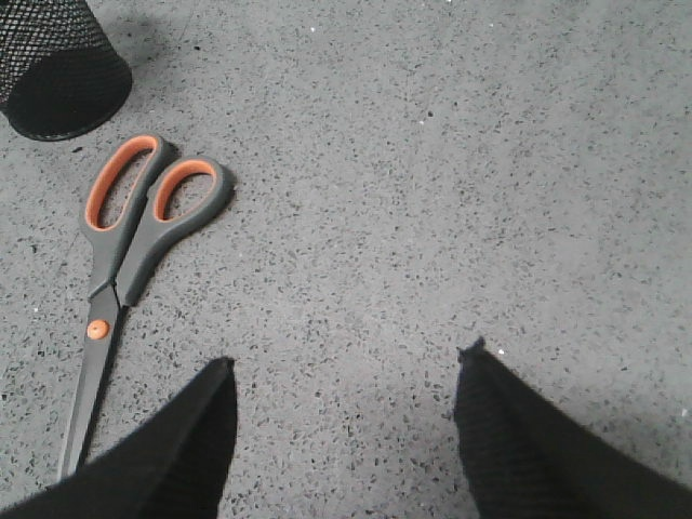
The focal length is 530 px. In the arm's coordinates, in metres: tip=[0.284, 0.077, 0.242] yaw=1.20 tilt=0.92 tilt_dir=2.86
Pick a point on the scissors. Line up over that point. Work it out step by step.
Scissors: pixel (131, 245)
Spot straight below the gripper: (390, 480)
Error right in the image ≈ -0.128 m
Error up in the image ≈ 0.117 m
Image right, in the arm's axes = (cos(yaw), sin(yaw)) = (cos(1.20), sin(1.20)) = (0.362, 0.932)
Image up, in the arm's axes = (-sin(yaw), cos(yaw)) = (-0.932, 0.362)
Move = error right × image right + error up × image up = -0.128 × (0.362, 0.932) + 0.117 × (-0.932, 0.362) = (-0.155, -0.077) m
New position = tip + move = (0.284, 0.077) + (-0.155, -0.077) = (0.129, 0.000) m
Length of the move = √((-0.155)² + (-0.077)²) = 0.173 m
Already lined up (within 0.02 m)? 0.173 ≥ 0.02, so no
